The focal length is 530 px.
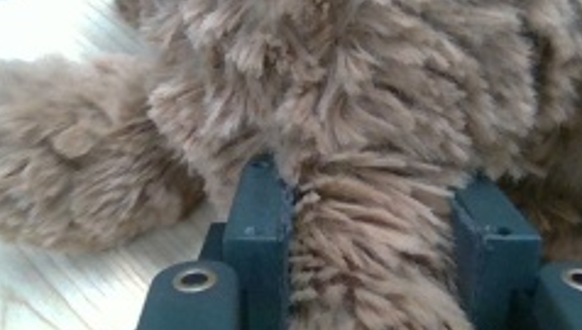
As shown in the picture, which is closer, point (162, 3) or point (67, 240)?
point (162, 3)

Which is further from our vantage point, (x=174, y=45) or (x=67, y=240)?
(x=67, y=240)

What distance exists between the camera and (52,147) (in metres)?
0.150

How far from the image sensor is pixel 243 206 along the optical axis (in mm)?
80

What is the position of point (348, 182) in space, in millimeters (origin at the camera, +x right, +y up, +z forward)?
(9, -3, 81)

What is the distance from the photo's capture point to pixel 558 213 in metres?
0.105

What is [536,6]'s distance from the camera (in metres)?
0.075

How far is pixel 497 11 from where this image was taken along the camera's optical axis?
0.244ft

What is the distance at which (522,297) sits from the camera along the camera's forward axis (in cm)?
7.4

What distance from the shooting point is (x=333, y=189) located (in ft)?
0.266

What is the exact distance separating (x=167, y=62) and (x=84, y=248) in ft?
0.316

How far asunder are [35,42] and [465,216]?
24.5 cm

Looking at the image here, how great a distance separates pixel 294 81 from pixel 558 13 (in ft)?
0.130

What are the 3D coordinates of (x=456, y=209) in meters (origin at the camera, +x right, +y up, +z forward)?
(0.025, -0.007, 0.080)

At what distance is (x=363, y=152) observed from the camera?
81 mm

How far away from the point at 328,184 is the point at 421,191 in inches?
0.57

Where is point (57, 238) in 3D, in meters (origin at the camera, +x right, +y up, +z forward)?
(-0.069, -0.022, 0.160)

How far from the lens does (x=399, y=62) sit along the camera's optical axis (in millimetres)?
76

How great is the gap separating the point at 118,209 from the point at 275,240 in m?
0.102

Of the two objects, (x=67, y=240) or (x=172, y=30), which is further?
(x=67, y=240)
